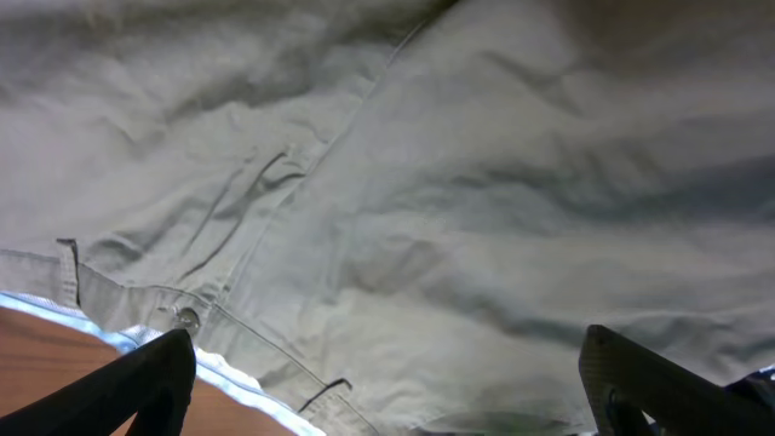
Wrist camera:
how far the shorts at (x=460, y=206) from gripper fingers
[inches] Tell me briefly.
My estimate: 5.7 inches.
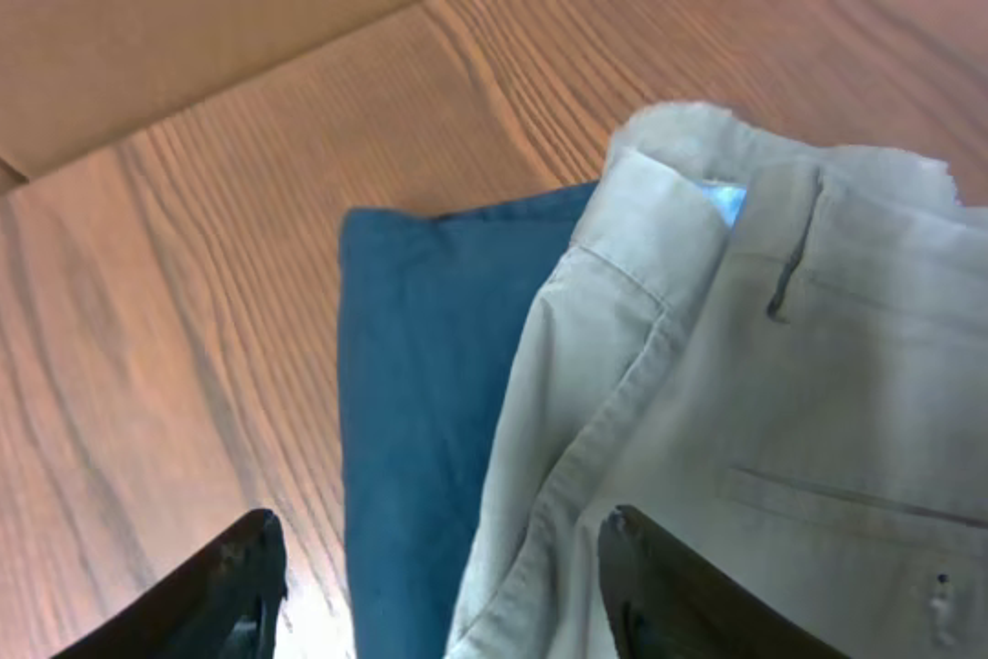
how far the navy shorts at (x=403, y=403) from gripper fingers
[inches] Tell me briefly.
My estimate: 6.8 inches.
